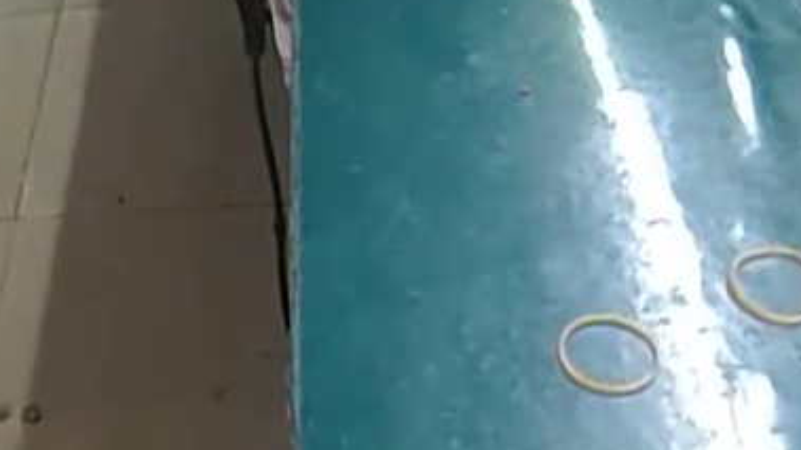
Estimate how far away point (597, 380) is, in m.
0.366
